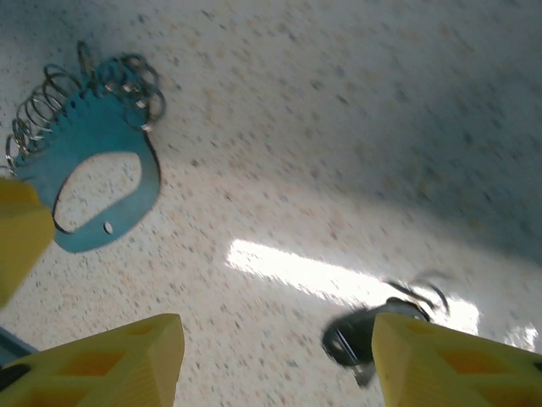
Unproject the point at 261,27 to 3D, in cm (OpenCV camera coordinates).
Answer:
(-0.4, -7.3, 13.3)

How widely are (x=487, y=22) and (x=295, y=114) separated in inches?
2.71

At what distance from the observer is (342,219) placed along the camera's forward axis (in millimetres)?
135

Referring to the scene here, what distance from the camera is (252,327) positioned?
0.170 meters

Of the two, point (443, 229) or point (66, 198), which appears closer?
point (443, 229)

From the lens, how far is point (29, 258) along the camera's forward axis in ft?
0.404

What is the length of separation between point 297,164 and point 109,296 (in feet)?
0.538

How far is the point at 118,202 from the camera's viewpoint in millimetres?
196

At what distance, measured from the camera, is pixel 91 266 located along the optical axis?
0.223 metres

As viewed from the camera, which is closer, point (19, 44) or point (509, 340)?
point (509, 340)

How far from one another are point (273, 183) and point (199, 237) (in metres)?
0.054

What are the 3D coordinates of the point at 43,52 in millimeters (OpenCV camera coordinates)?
(-138, -93, 198)

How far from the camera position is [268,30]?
0.132 metres

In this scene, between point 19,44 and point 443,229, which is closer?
point 443,229

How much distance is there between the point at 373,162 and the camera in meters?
0.125

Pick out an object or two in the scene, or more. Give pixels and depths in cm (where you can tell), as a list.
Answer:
- keys (364, 335): 13.9 cm
- keyring (106, 182)

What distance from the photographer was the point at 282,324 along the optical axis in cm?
16.1
